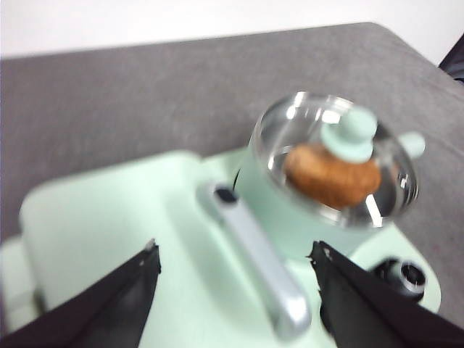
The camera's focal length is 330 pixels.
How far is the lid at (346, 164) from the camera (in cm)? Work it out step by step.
Real size ≈ 15.5 cm
Endpoints: (258, 121), (414, 198)
Size in pixels = √((414 − 258)² + (198 − 121)²) = 174 px
Depth = focal length × real size ÷ size in pixels = 330 × 15.5 ÷ 174 = 29.4 cm
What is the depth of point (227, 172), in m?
0.373
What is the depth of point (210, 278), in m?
0.260
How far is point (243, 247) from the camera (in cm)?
25.0
